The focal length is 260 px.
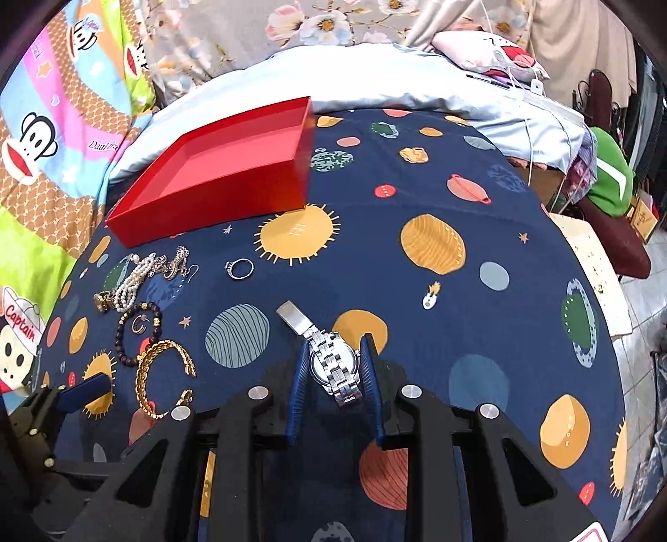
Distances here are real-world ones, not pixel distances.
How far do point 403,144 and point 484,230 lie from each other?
0.543 feet

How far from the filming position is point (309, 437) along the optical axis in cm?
11.9

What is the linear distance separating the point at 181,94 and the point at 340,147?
1.192 metres

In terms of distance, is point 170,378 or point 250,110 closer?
point 170,378

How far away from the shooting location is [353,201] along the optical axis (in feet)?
0.728

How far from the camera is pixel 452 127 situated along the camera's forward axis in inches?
12.29

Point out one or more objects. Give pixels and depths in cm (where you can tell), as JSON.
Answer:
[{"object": "pale blue sheet", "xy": [417, 100], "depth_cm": 34.9}, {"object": "silver watch", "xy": [334, 363], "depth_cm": 11.2}, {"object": "silver ring", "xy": [240, 268]}, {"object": "dark blue planet-print blanket", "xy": [480, 259], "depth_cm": 16.9}]

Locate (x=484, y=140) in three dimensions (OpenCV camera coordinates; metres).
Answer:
(0.213, -0.200, 0.285)

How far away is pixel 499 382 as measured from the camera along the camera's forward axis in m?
0.118

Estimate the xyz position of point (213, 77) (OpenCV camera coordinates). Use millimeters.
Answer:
(-570, -954, 829)

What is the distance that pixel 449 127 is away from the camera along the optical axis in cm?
31.4

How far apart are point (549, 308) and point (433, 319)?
0.306ft

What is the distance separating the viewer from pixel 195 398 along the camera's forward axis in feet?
0.450

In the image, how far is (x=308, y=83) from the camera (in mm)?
463

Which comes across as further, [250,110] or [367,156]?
[250,110]

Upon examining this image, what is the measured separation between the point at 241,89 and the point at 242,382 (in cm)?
79.0

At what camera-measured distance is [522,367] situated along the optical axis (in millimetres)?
119

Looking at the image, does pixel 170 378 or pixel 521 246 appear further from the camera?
pixel 521 246
